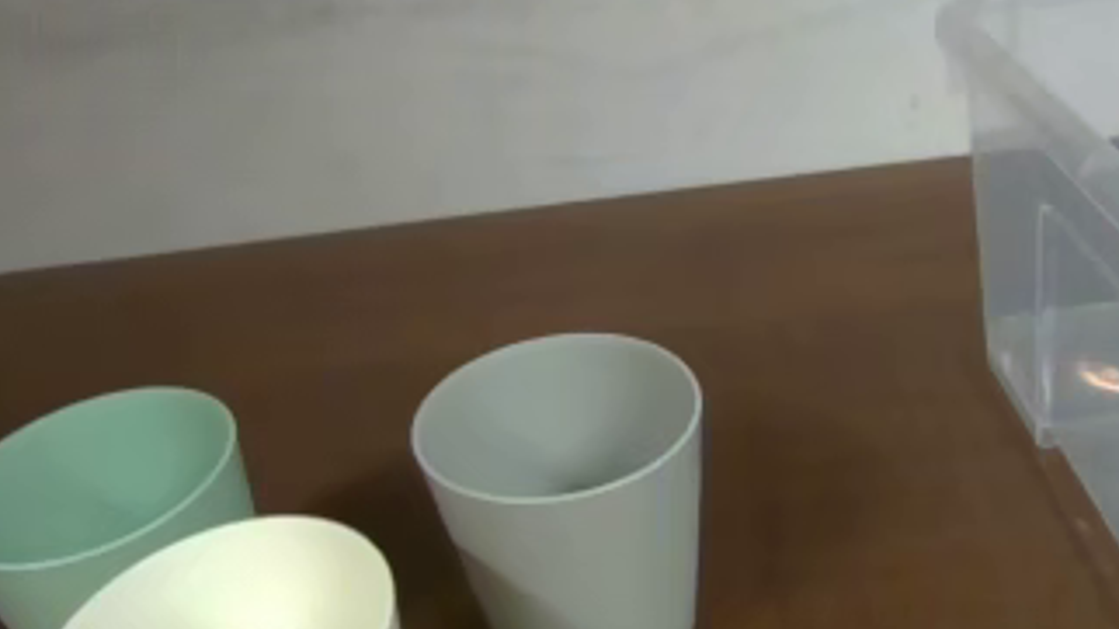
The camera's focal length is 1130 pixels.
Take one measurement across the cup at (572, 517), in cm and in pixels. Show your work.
Actual size ≈ 6.3 cm
Edges: (446, 517), (696, 517)
Size in pixels = 696 - 446 = 250 px
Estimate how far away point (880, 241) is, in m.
0.55
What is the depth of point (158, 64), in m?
0.59
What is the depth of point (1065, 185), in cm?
30.5
